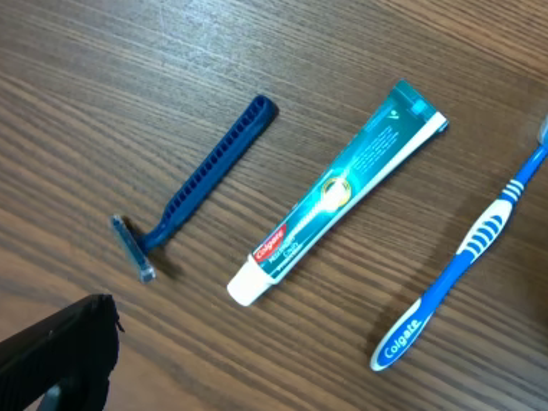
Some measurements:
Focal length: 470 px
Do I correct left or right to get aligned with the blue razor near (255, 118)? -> Left.
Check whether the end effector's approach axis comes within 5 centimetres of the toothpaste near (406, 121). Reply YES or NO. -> YES.
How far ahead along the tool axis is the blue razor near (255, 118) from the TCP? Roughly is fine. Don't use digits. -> Sixteen centimetres.
